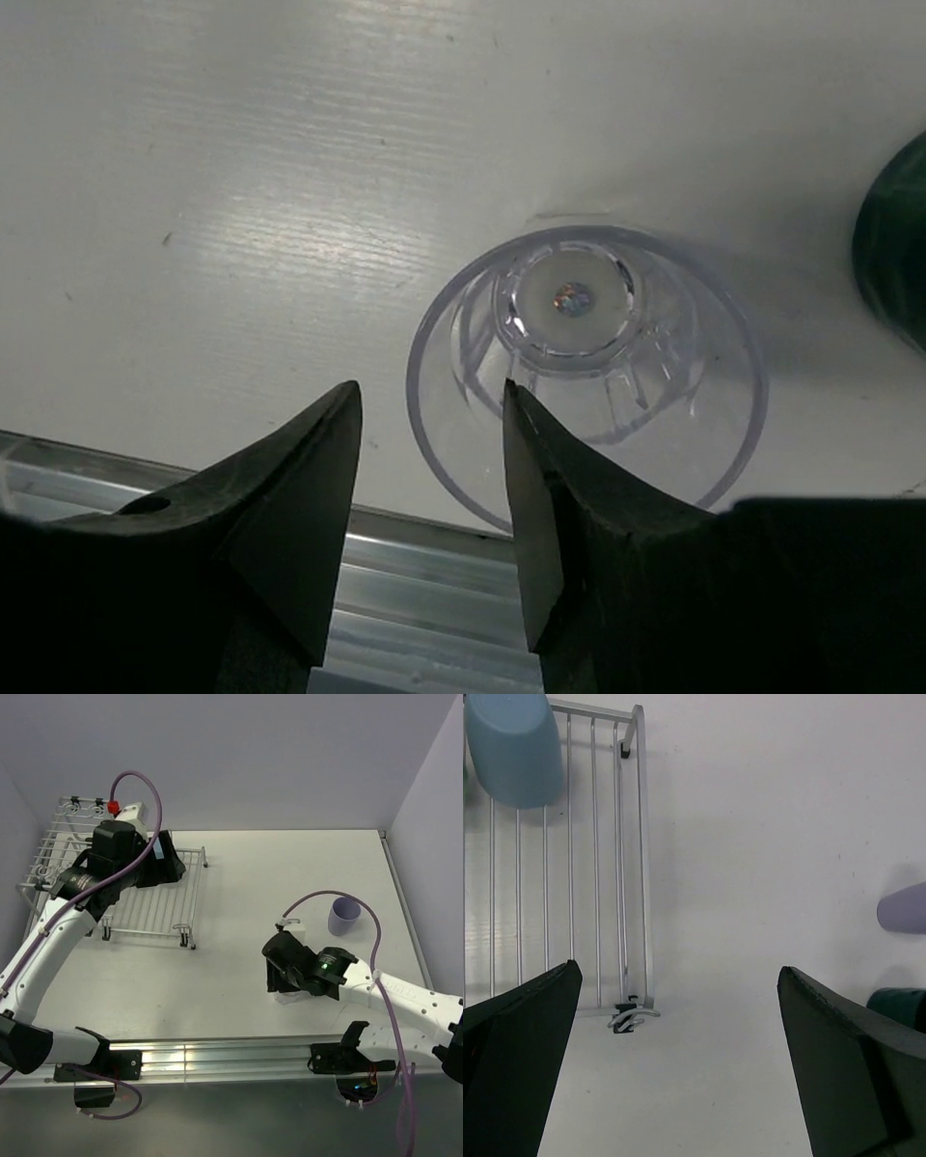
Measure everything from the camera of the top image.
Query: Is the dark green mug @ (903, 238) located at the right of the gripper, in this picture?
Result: yes
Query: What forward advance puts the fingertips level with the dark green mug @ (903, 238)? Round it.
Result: 6 cm
